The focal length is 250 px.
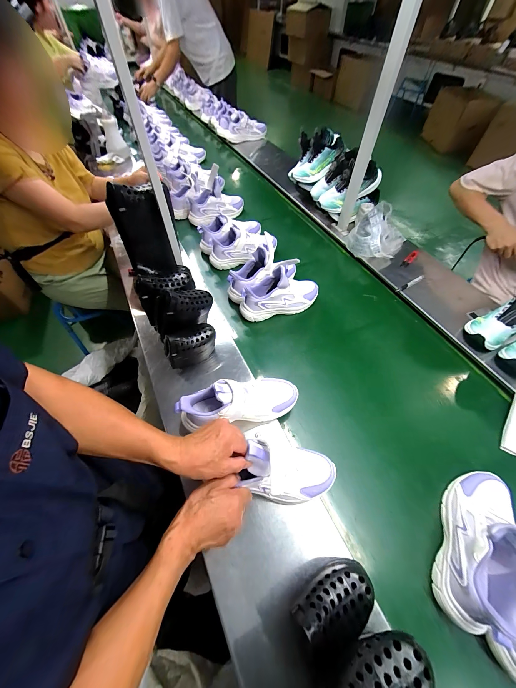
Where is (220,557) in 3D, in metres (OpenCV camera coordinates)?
(-0.065, 0.374, 0.433)

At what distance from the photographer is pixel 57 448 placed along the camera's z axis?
0.243m

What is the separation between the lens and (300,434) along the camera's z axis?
0.592 metres

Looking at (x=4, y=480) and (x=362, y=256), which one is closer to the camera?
(x=4, y=480)

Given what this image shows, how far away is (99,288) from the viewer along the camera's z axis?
1039mm

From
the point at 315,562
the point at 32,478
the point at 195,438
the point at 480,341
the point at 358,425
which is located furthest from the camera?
the point at 480,341

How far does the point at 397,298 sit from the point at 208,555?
842 mm

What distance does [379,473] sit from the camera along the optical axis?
0.545m

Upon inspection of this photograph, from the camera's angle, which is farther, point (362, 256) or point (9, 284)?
point (9, 284)

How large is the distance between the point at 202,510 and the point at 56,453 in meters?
0.209

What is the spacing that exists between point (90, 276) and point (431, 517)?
129.9 centimetres

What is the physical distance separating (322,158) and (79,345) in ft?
4.609

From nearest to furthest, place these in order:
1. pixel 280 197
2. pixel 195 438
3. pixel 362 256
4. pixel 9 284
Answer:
pixel 195 438 < pixel 362 256 < pixel 280 197 < pixel 9 284

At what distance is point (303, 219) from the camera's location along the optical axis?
1.133 metres

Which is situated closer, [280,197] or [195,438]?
[195,438]

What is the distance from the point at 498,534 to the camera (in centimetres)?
38.9

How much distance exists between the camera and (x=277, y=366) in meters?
0.669

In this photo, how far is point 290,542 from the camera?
0.452 meters

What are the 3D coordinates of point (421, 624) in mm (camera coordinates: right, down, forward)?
(267, 457, 403)

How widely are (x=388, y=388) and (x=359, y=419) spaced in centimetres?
12.6

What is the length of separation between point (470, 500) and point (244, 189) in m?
1.546

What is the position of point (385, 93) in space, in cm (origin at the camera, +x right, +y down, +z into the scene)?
(33.7, -66.3, 65.4)

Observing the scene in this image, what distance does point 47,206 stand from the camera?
751mm
